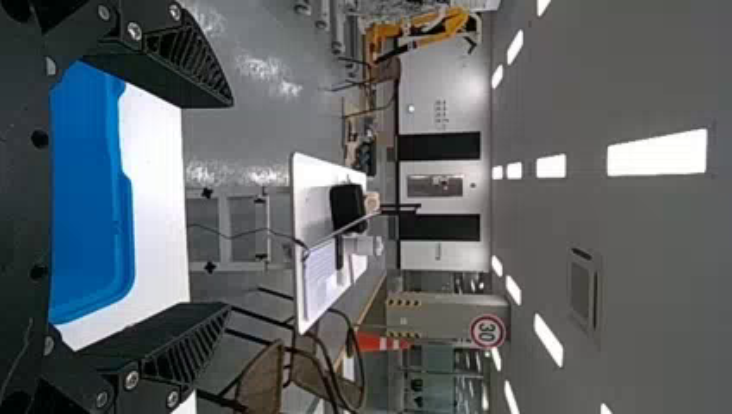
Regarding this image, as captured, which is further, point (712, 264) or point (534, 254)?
point (534, 254)

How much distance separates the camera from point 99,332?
1.374ft

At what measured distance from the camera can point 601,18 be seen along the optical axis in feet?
11.812

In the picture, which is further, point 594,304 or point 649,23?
point 594,304

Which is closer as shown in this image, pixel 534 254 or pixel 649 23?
pixel 649 23

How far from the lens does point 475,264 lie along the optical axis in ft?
29.855

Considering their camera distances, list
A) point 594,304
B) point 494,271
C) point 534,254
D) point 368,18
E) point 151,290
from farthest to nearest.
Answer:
1. point 494,271
2. point 534,254
3. point 368,18
4. point 594,304
5. point 151,290

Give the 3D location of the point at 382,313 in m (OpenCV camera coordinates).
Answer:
(0.346, 2.350, 8.151)

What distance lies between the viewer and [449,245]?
918.2 cm

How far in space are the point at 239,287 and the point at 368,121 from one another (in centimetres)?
420.6

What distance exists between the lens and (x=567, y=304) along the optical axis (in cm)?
450.6

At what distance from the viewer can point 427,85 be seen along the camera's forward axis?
369.87 inches

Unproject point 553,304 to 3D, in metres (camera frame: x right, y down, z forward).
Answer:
(2.527, 1.341, 5.027)

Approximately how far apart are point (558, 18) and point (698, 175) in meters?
3.392

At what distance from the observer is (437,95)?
935.3 cm

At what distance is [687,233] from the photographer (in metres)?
2.378

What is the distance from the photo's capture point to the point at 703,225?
7.353ft

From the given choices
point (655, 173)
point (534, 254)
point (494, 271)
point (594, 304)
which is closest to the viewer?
point (655, 173)

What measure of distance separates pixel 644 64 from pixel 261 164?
3010mm

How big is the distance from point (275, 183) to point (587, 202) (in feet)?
10.569

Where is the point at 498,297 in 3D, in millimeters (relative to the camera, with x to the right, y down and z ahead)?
(2878, 2018, 8157)

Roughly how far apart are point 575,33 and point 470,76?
5.195 meters

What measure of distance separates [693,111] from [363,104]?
411.5 centimetres
